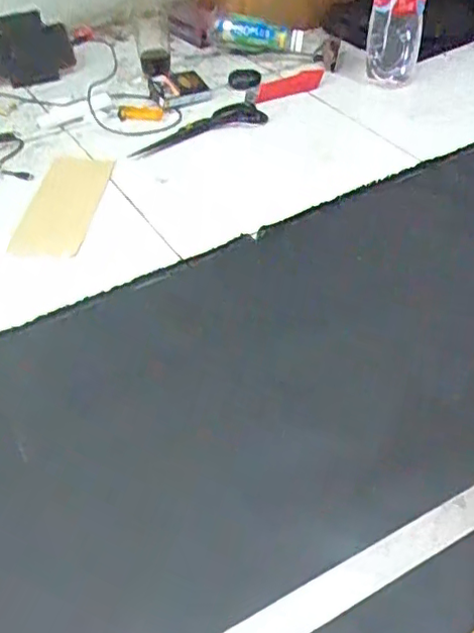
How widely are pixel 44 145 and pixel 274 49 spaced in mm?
462

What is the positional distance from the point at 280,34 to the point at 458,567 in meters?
0.95

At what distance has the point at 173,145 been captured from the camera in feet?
2.89

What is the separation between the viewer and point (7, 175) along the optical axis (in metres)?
0.83

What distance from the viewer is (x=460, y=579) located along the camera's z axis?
0.42 metres

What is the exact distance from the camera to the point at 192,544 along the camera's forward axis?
2.098 ft

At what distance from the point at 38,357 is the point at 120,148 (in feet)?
1.24

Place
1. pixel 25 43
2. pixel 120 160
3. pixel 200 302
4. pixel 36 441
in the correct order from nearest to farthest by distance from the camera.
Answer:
pixel 36 441
pixel 200 302
pixel 120 160
pixel 25 43

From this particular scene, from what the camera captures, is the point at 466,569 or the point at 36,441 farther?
the point at 36,441

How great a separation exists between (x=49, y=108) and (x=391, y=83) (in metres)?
0.58

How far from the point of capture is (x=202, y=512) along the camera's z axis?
65.3 cm

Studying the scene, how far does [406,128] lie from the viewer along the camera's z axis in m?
1.13

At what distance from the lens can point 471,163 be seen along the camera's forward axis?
0.81 meters

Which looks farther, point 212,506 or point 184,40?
point 184,40

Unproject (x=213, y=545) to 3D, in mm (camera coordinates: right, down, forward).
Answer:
(-26, 255, 645)

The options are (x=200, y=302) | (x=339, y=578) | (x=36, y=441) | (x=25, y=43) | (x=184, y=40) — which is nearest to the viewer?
(x=339, y=578)

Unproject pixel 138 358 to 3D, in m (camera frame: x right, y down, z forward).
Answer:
(-0.110, 0.048, 0.660)

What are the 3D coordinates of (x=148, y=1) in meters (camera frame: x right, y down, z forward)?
(-0.167, -0.597, 1.144)

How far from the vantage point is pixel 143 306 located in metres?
0.66

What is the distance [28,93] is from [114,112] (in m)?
0.20

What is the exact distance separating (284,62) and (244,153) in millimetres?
288

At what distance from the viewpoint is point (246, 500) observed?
0.67 m
